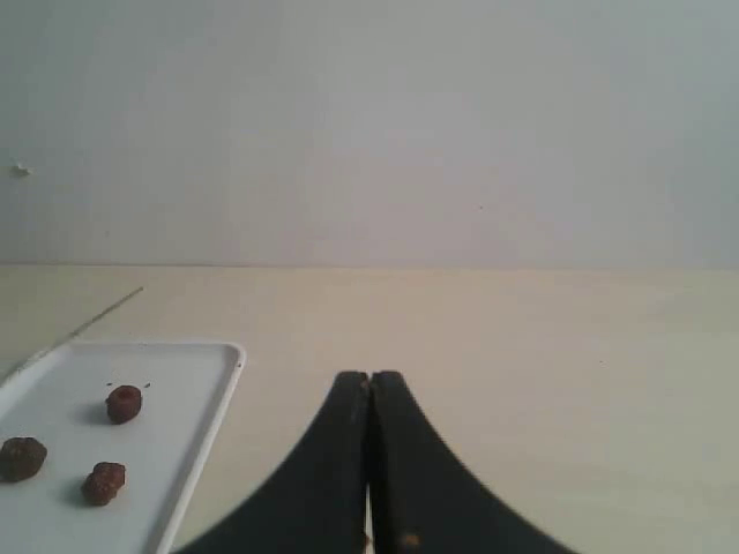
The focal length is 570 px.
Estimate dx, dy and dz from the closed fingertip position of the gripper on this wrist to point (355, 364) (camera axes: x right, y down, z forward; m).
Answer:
(-0.011, 0.068, 0.396)

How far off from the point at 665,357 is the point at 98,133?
63.0 cm

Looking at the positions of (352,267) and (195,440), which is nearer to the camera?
(195,440)

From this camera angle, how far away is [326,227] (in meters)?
0.677

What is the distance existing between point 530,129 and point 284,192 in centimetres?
28.0

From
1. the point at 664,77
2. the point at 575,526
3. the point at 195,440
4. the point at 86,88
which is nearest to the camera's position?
the point at 575,526

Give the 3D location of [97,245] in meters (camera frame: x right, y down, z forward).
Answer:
(-0.338, -0.012, 0.717)

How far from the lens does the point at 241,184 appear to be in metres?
0.659

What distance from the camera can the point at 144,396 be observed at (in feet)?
1.538

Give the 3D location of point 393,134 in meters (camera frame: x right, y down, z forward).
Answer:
(0.027, -0.130, 0.614)

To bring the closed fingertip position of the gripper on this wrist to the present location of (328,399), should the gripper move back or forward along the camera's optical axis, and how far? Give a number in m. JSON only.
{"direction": "back", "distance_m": 0.019}

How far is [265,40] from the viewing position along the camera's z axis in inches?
22.74

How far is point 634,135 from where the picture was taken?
592 mm

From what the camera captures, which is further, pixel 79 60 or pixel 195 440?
pixel 79 60

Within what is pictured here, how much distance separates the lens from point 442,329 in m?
0.568

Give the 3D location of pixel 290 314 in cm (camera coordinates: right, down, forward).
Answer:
(-8.2, 6.4, 60.4)

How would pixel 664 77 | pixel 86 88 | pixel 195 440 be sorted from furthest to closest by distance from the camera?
pixel 86 88 > pixel 664 77 > pixel 195 440

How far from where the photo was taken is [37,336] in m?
0.555

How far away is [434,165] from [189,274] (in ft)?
1.060

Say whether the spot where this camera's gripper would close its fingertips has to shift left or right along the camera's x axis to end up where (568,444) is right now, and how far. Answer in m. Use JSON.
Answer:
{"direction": "right", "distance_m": 0.148}

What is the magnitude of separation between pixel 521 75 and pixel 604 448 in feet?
1.171

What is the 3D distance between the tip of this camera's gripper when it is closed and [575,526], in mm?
300

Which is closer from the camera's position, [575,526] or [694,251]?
[575,526]

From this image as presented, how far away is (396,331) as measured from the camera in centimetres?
56.5

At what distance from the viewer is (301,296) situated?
2.109ft

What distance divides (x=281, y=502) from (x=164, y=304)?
0.591m

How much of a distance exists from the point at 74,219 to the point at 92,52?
210mm
